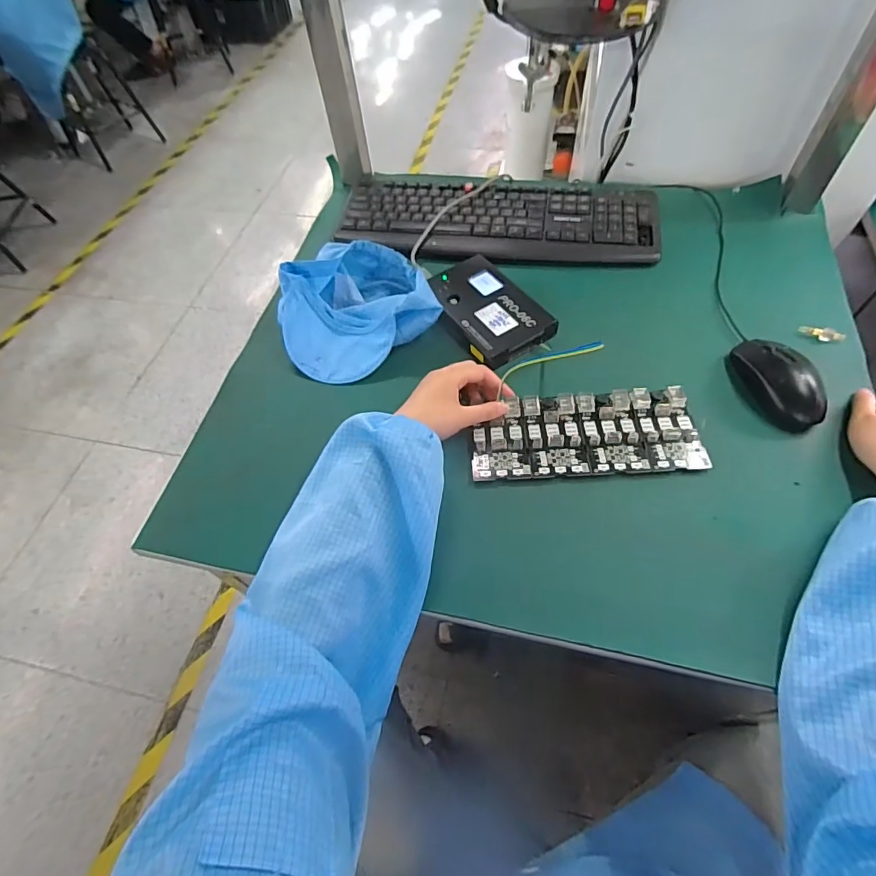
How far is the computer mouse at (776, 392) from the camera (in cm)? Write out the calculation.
Edges: (741, 341), (817, 424)
True span ~ 11.7 cm
Span in the image = sqrt((817 - 741)**2 + (424 - 341)**2) = 113 px
Focal length ~ 490 px
Distance = focal length * true span / span in the image = 490 * 11.7 / 113 = 50.7 cm
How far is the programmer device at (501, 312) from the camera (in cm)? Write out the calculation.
Edges: (453, 266), (526, 350)
True span ~ 13.6 cm
Span in the image = sqrt((526 - 453)**2 + (350 - 266)**2) = 111 px
Distance = focal length * true span / span in the image = 490 * 13.6 / 111 = 60.0 cm
